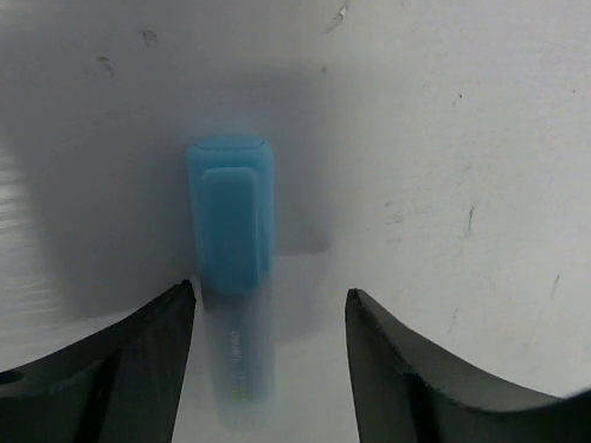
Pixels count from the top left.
**Question:** I'm wondering how far the point at (444, 113) is from the pale pen seen at (238, 365). Report lengths in centimetres.
**Answer:** about 11.8 centimeters

**Question:** I'm wondering how far the point at (386, 441) is from the light blue cap seen at (229, 226). Report lengths in centimetres.
**Answer:** about 7.1 centimeters

**Question:** I'm wondering how far the point at (304, 102) is from the point at (216, 373). Report lengths in centimetres.
**Answer:** about 10.5 centimeters

**Question:** I'm wondering how far the point at (109, 146) is from the point at (216, 357). Report lengths in centimetres.
**Answer:** about 8.6 centimeters

**Question:** please estimate depth for the pale pen seen at (238, 365)
Report lengths in centimetres.
**Answer:** about 17.5 centimeters

**Question:** Depth to the point at (216, 373), please. Report lengths in centimetres.
**Answer:** about 17.4 centimeters

